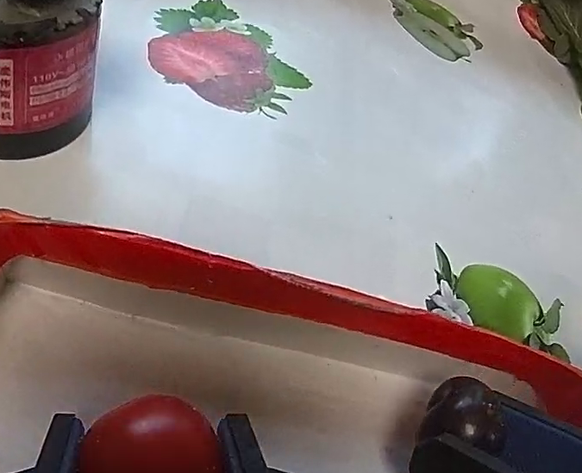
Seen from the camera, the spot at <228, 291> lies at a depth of 5.4 inches.
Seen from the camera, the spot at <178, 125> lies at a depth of 7.9 inches.
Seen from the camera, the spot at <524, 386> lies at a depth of 6.6 inches.
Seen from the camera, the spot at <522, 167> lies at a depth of 11.1 inches.
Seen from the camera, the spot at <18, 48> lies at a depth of 5.2 inches.
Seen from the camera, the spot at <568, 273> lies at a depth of 9.6 inches.
